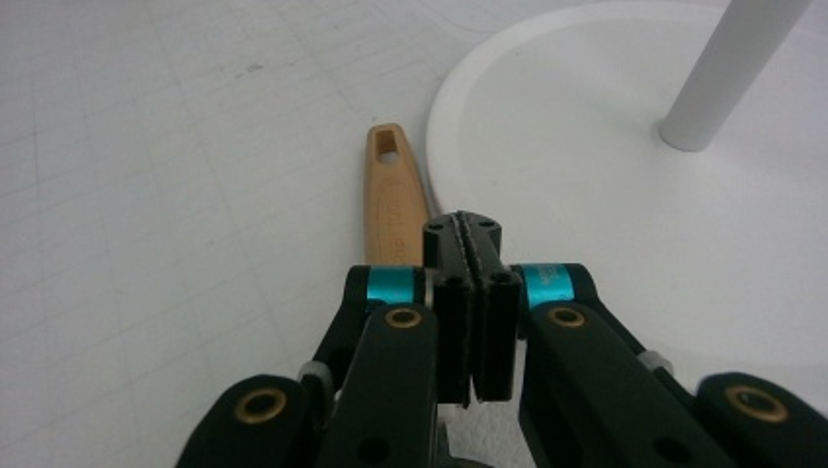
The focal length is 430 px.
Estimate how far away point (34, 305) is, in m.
0.159
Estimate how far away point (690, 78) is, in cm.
15.4
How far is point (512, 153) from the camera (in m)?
0.175
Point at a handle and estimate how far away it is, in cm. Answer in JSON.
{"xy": [395, 215], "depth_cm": 14.8}
